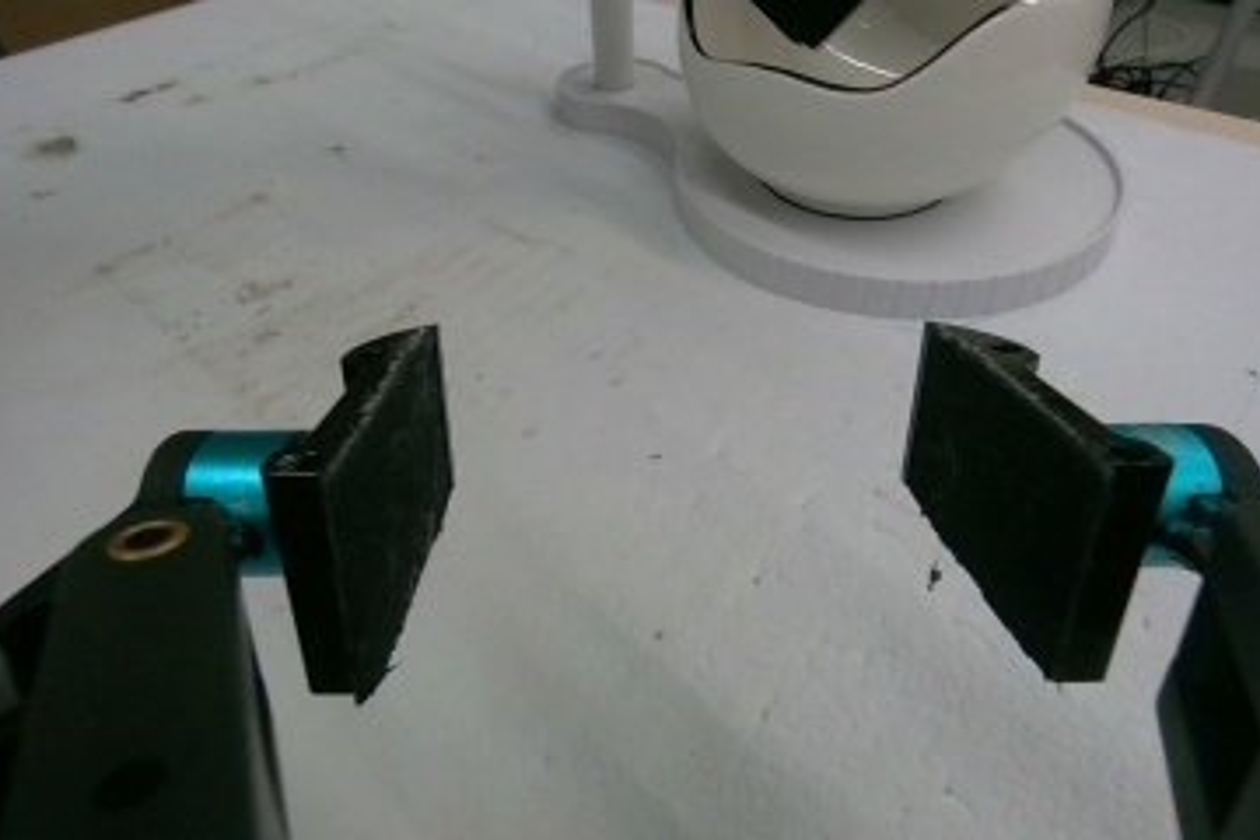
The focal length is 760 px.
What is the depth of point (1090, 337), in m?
0.236
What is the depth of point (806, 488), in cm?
20.2
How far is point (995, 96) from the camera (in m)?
0.213
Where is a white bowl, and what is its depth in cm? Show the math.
Position in the image: (880, 120)
Endpoints: (694, 108), (1065, 108)
Apparent size = 1065 - 694 = 371 px
Actual size ≈ 11.4 cm
Depth = focal length × actual size / apparent size = 760 × 11.4 / 371 = 23.4 cm
